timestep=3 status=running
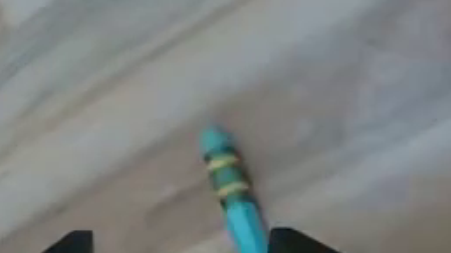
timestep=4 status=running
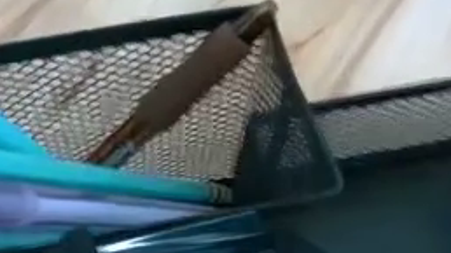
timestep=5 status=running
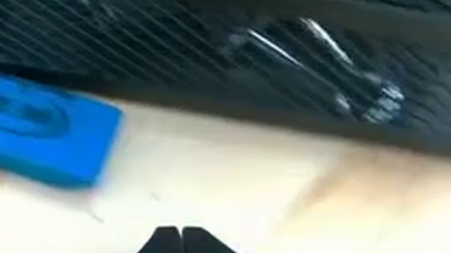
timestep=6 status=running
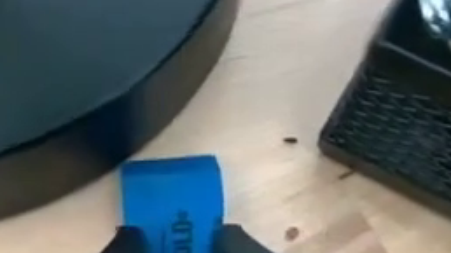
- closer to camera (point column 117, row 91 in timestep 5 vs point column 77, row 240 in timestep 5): Point column 77, row 240 in timestep 5.
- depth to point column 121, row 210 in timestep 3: 15.0cm.
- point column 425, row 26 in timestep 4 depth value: 28.7cm.
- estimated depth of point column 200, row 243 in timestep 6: 9.8cm.
